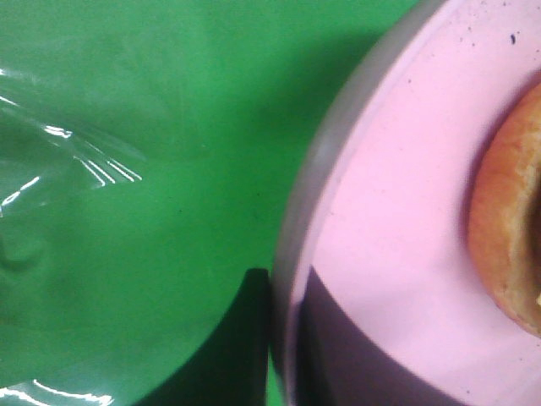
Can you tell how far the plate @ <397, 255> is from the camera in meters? 0.132
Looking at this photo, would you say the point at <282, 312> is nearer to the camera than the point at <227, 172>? Yep
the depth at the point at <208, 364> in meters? 0.072
